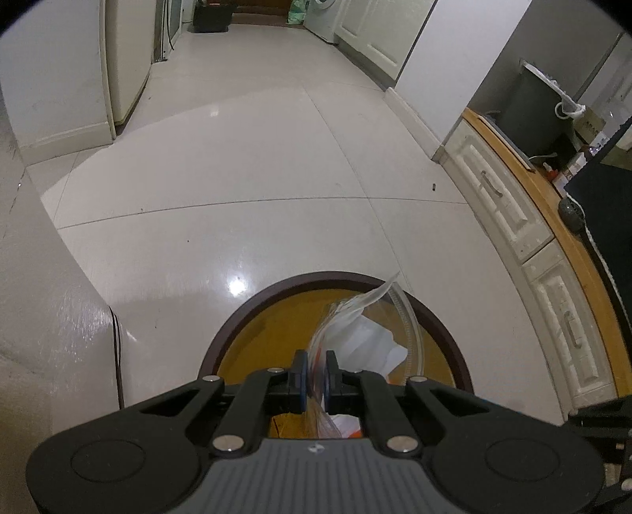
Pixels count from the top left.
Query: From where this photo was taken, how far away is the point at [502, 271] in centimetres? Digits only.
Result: 77.8
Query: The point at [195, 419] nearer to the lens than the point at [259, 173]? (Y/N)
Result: Y
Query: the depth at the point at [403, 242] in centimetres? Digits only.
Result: 70.1
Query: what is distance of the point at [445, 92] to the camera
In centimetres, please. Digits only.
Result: 82.1
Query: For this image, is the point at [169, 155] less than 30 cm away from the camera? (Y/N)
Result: N
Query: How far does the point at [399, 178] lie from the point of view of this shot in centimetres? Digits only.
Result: 84.0
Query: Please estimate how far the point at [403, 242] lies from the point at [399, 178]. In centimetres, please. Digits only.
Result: 26.9
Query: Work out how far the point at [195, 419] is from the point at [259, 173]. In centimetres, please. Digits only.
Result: 70.4
